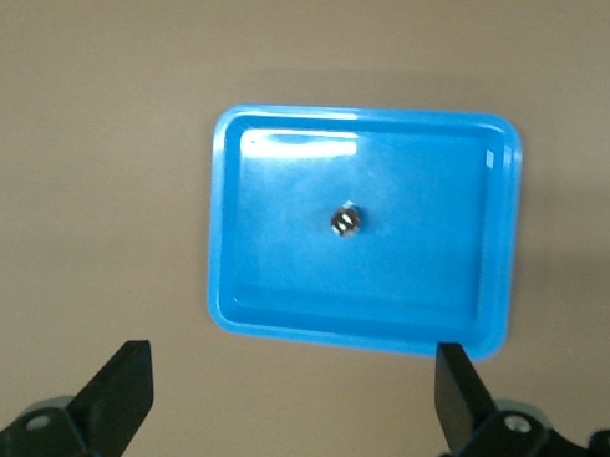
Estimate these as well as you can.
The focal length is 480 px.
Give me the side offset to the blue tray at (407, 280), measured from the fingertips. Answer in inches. 4 in to the right, approximately.
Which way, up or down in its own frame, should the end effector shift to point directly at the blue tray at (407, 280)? Move down.
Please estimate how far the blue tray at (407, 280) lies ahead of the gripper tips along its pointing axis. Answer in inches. Approx. 15 in.
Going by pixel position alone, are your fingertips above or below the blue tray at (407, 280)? In the camera image, the fingertips are below the blue tray at (407, 280).
